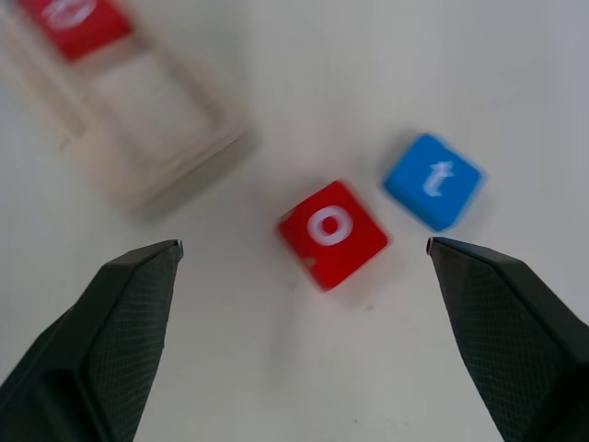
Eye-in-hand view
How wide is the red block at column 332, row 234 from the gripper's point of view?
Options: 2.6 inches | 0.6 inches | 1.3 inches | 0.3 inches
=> 1.3 inches
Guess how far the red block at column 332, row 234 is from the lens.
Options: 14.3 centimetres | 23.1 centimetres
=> 14.3 centimetres
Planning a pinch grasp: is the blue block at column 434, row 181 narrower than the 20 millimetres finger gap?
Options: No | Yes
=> No
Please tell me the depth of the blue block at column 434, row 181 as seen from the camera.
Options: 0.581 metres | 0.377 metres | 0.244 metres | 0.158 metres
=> 0.158 metres
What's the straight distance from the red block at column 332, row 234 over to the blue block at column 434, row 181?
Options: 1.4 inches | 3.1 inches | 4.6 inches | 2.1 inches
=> 2.1 inches
